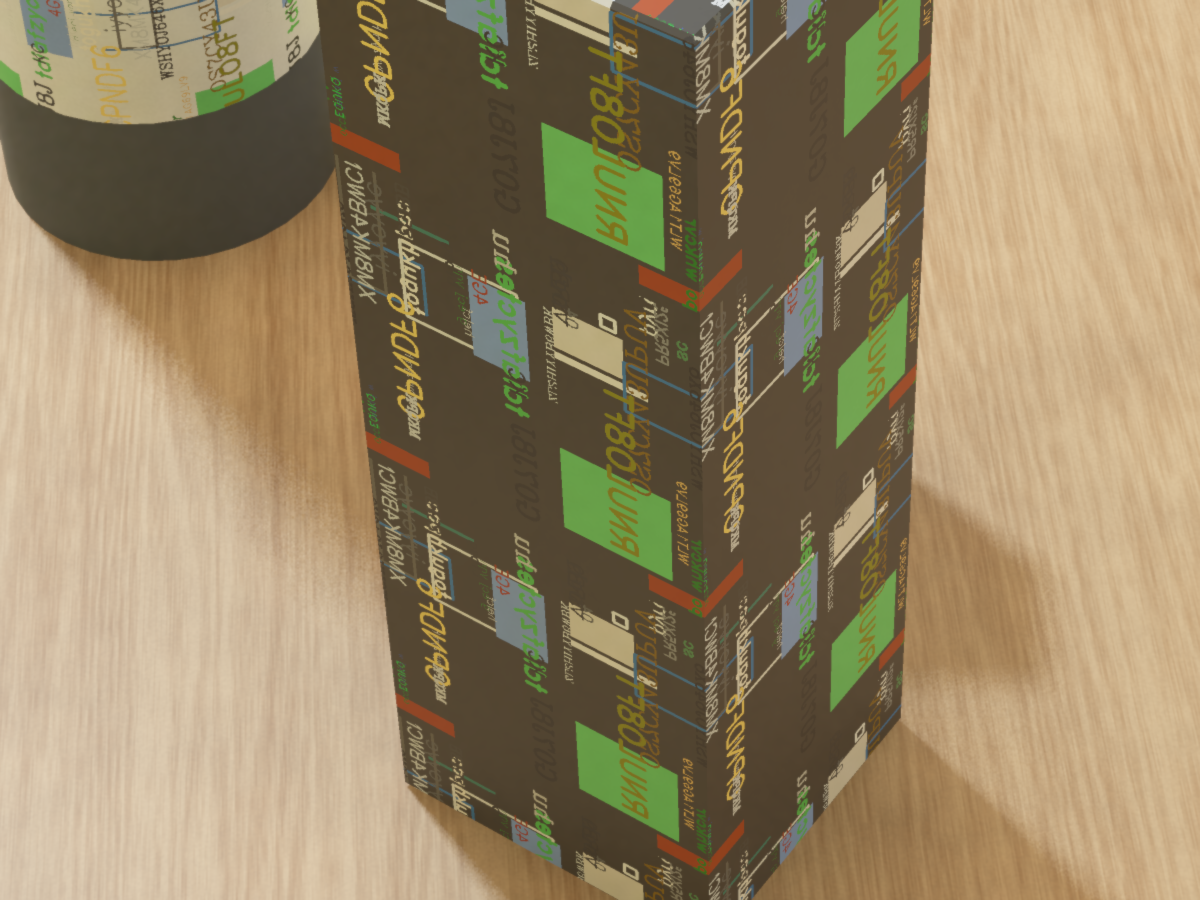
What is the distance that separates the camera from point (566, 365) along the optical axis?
1.867ft

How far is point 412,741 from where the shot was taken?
0.675 m

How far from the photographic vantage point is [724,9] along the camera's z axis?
50.6cm

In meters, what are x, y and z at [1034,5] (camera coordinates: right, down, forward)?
(0.101, -0.104, 0.841)

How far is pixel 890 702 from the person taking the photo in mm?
685

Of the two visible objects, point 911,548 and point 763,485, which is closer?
point 763,485

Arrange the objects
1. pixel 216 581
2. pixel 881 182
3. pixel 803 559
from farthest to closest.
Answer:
pixel 216 581, pixel 803 559, pixel 881 182

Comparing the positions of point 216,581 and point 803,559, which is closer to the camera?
point 803,559

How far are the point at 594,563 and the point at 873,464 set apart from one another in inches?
2.27

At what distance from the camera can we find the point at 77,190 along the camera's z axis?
2.558 feet

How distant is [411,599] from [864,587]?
8.1 centimetres

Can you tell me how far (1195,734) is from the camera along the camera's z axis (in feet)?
2.263

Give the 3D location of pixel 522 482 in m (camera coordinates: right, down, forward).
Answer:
(-0.013, 0.005, 0.597)

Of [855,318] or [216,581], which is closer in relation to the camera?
[855,318]

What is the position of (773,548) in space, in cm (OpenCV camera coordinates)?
(2.9, 1.7, 60.3)

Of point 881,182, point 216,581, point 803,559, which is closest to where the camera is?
point 881,182

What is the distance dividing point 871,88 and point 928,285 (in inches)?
8.71

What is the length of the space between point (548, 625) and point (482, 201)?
0.313ft

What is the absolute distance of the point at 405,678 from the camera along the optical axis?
662mm

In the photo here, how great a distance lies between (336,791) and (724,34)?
22.8cm

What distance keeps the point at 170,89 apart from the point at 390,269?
7.42 inches

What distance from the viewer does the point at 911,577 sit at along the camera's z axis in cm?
72.0

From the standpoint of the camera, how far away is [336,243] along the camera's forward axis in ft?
2.599
